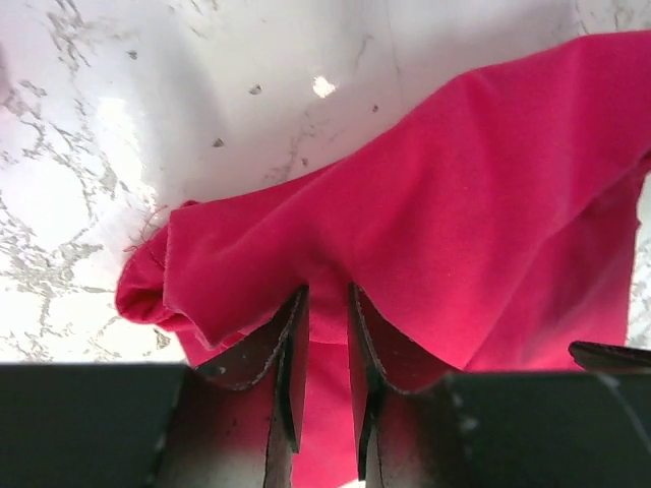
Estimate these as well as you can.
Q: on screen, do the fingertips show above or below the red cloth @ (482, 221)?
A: In the photo, the fingertips are below the red cloth @ (482, 221).
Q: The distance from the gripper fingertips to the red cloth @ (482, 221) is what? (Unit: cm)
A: Around 6.5 centimetres, I'd say.
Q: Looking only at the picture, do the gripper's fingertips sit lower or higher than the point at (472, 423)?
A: The gripper's fingertips are higher in the picture.
